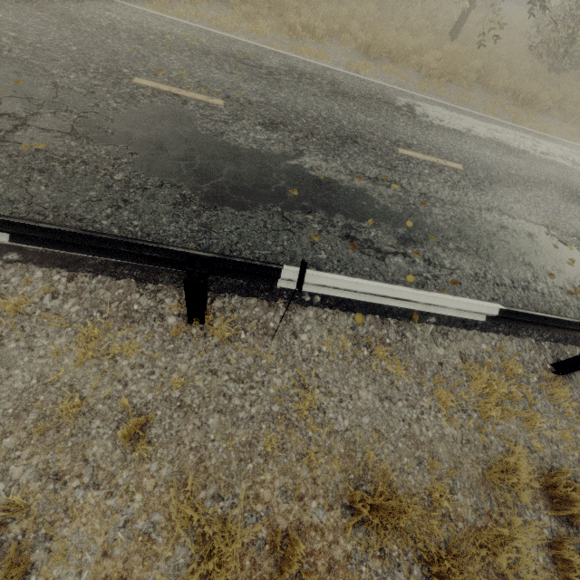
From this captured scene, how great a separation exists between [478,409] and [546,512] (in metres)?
1.11

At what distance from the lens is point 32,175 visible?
3541 millimetres

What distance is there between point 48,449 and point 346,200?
15.2 feet

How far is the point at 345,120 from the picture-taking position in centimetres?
611

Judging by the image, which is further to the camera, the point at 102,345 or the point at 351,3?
the point at 351,3

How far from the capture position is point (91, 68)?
4.89 meters

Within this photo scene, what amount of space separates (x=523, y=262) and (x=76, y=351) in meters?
6.60

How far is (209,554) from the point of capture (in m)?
2.29

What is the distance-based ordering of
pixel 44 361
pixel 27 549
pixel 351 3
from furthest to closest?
pixel 351 3, pixel 44 361, pixel 27 549

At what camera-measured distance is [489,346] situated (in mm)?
4070

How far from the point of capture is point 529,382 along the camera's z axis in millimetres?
3941

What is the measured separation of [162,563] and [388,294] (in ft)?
9.80

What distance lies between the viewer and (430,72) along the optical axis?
9531 mm

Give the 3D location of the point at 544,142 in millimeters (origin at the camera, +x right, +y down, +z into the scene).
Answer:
(7492, -4340, 8547)

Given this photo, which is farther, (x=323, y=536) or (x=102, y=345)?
(x=102, y=345)

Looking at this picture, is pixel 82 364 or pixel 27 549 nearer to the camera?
pixel 27 549

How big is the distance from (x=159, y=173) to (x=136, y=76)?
2.53 metres

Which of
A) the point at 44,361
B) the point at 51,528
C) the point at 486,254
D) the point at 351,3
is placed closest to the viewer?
the point at 51,528

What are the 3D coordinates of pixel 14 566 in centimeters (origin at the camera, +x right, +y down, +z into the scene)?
(-188, 189, 198)

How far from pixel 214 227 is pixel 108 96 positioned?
305 cm

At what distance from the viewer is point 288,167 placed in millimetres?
4789

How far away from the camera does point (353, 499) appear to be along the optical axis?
8.52 ft

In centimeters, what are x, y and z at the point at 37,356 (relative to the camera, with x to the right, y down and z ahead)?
(-237, 63, 273)
